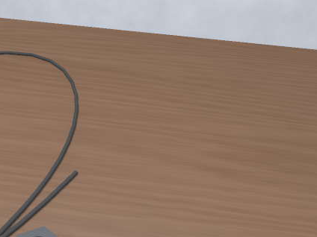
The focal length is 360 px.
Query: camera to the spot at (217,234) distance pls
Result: 219 mm
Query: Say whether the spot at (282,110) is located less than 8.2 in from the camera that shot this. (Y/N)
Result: N
